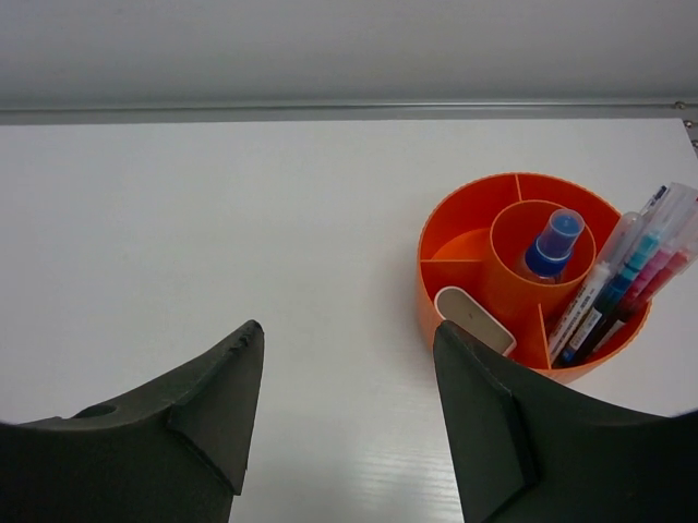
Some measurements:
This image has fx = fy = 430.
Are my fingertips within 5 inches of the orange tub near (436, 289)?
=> No.
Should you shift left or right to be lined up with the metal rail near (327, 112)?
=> left
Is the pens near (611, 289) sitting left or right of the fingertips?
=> right
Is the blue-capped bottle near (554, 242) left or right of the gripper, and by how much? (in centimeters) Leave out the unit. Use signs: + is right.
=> +10.9
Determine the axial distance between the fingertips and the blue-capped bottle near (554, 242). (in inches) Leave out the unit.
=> 3.0
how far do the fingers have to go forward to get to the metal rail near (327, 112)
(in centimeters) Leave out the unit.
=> 39.7
